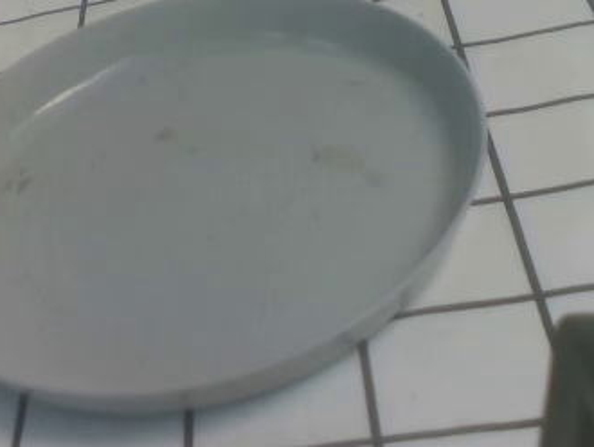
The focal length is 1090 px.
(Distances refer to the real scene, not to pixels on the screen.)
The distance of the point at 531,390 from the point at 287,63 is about 0.166 m.
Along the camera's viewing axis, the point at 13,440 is 0.300 m out.
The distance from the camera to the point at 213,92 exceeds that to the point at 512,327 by 0.096 m.
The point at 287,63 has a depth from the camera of 0.398 m.
